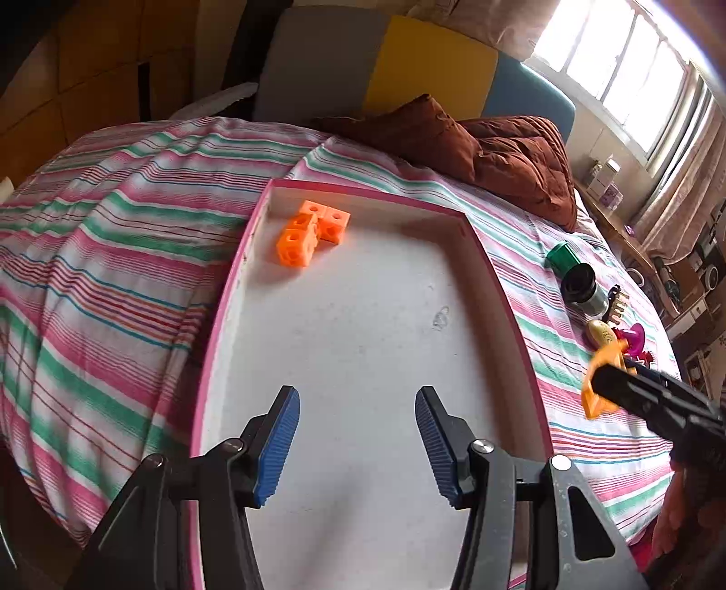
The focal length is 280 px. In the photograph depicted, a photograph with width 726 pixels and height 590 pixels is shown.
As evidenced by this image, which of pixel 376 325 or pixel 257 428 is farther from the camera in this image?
pixel 376 325

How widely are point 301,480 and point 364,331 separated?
99 millimetres

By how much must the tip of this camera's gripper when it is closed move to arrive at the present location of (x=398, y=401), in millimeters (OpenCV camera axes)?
(24, 15, 26)

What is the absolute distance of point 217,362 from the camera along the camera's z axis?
0.13 metres

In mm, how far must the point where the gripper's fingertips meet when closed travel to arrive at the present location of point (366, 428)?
30

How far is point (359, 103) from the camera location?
2.345 feet

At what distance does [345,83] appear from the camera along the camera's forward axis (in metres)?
0.67

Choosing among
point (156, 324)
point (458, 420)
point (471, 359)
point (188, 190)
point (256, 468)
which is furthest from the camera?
point (188, 190)

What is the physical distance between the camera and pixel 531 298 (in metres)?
0.26

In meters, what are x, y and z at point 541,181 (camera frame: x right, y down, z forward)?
(0.346, -0.253, 0.393)

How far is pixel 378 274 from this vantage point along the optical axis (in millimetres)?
212

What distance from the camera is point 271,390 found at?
14.4 centimetres

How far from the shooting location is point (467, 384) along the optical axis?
0.17m

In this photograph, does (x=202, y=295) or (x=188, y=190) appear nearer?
(x=202, y=295)

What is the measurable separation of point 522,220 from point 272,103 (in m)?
0.88

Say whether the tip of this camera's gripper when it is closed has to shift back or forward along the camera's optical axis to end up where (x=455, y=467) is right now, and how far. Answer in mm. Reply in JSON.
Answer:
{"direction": "back", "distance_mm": 62}

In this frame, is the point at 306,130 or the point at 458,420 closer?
the point at 458,420

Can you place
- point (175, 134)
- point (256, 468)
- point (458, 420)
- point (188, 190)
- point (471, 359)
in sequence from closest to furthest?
point (256, 468)
point (458, 420)
point (471, 359)
point (188, 190)
point (175, 134)

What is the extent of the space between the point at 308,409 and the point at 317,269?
0.335 ft

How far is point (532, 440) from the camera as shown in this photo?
0.14 metres

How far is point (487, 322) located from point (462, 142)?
305mm

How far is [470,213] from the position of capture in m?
0.32

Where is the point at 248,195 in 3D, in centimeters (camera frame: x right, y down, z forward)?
(-10.7, -12.0, 24.3)

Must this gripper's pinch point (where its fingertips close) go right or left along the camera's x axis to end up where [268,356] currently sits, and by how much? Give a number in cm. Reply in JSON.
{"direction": "left", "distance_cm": 5.1}

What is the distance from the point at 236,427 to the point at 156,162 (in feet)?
1.13

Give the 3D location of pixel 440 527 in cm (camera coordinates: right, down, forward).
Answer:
(4.6, 11.6, 11.6)

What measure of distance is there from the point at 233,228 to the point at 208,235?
0.02 metres
